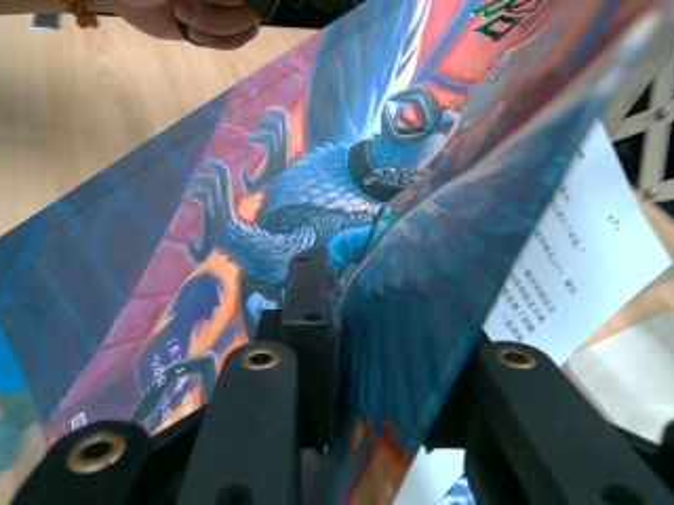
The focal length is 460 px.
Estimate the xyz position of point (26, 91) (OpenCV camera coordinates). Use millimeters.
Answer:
(-239, -124, 342)

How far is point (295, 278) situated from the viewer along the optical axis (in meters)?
0.10

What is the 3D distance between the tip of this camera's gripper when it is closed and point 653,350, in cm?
29.4

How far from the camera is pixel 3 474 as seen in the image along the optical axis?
0.482ft

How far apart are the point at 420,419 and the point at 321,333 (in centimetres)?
2.1

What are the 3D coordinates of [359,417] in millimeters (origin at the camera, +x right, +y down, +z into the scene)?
(4, 31, 85)

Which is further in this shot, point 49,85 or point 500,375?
point 49,85

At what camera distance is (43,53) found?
1.260 ft

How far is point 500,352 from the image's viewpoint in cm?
7.4

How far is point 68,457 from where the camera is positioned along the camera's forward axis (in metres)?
0.05

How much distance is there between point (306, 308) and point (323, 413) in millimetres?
19

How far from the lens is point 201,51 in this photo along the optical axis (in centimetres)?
45.4

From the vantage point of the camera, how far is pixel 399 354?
8.1 centimetres

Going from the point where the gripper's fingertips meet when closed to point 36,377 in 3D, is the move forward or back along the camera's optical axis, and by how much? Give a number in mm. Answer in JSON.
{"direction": "forward", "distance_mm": 56}

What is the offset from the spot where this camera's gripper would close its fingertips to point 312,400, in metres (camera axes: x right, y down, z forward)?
(-0.010, 0.020, -0.031)

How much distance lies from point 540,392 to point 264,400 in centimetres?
3.8

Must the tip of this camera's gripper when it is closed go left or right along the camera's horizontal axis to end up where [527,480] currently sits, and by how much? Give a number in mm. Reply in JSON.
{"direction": "right", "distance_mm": 17}

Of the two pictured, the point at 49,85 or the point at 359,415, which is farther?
the point at 49,85

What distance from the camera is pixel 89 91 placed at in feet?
1.19

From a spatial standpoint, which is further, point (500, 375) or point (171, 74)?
point (171, 74)

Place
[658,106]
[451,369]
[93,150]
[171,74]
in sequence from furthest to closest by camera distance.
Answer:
[171,74] → [658,106] → [93,150] → [451,369]

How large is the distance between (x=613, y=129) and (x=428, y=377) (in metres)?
0.39

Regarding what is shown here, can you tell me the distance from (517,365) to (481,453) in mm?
16

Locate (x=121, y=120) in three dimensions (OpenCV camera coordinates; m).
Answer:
(-0.166, -0.101, 0.345)

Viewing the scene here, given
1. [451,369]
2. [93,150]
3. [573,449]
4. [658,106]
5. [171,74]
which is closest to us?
[573,449]

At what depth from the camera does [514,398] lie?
62 mm

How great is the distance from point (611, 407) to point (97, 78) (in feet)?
1.46
